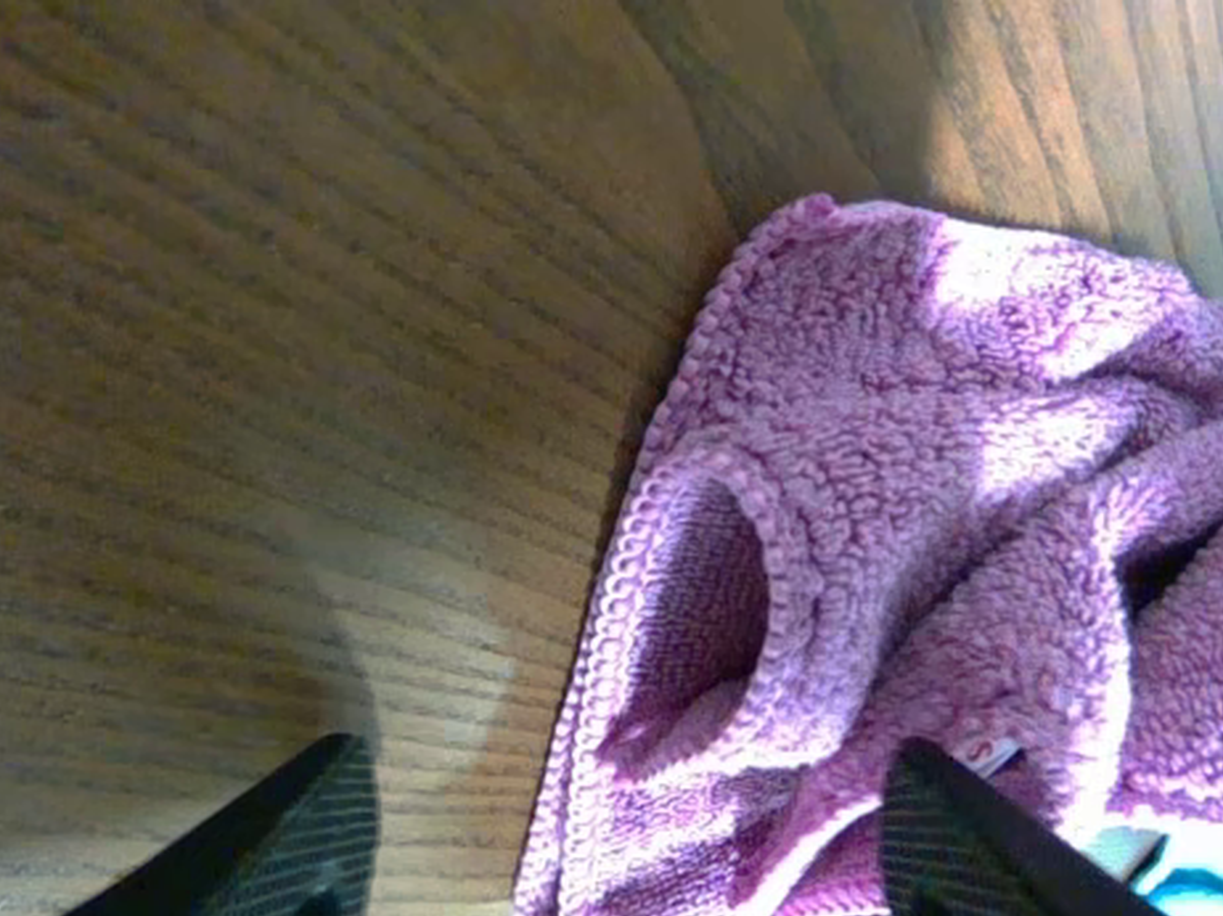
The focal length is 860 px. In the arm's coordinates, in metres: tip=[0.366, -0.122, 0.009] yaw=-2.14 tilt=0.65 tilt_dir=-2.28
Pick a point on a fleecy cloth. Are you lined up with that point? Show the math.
Fleecy cloth: at (1004, 514)
Spot straight below the gripper: (514, 673)
Gap right in the image ≈ 0.062 m
Gap up in the image ≈ 0.015 m
Image right, in the arm's axes = (cos(yaw), sin(yaw)) = (cos(-2.14), sin(-2.14)) = (-0.539, -0.842)
Image up, in the arm's axes = (-sin(yaw), cos(yaw)) = (0.842, -0.539)
Move = gap right · image right + gap up · image up = 0.062 · (-0.539, -0.842) + 0.015 · (0.842, -0.539) = (-0.021, -0.060) m
Goal = tip + move = (0.366, -0.122) + (-0.021, -0.060) = (0.345, -0.182) m
Distance to move = √((-0.021)² + (-0.060)²) = 0.064 m
Lined up (within 0.02 m)? 0.064 ≥ 0.02, so no
